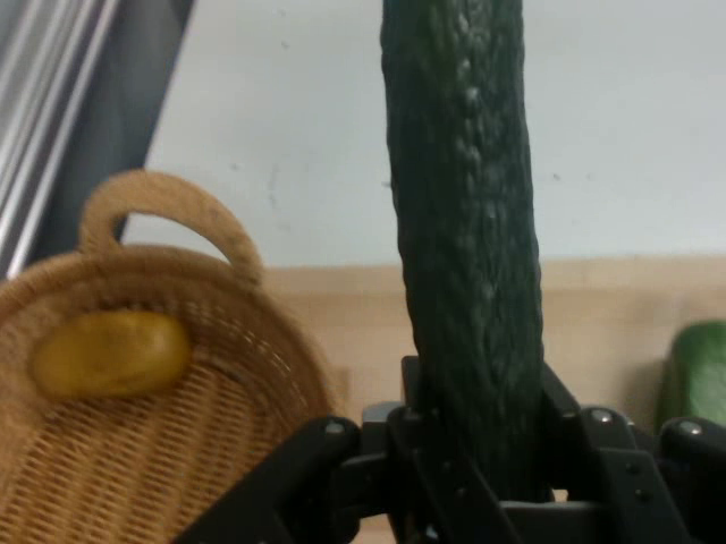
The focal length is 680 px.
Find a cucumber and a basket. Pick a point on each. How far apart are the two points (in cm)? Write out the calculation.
Cucumber: at (465, 261), depth ≈ 13.6 cm
Basket: at (126, 455), depth ≈ 41.0 cm
Difference across the image ≈ 19.5 cm
Depth difference = 41.0 − 13.6 = 27.4 cm
Distance = √(difference across the image² + depth difference²) = √(19.5² + 27.4²) = 33.6 cm
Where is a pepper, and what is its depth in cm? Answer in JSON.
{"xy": [694, 375], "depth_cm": 33.4}
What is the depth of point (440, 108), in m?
0.132
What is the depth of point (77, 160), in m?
0.526
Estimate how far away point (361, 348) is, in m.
0.423
